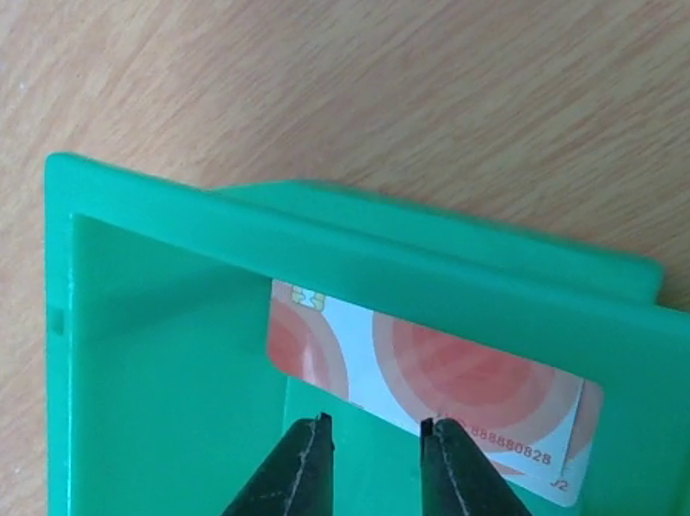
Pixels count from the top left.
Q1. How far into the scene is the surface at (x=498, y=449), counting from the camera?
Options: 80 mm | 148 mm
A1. 148 mm

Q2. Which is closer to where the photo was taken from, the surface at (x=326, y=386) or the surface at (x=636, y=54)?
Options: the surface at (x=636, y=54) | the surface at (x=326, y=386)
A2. the surface at (x=636, y=54)

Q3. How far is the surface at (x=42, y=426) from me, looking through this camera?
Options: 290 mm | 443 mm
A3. 290 mm

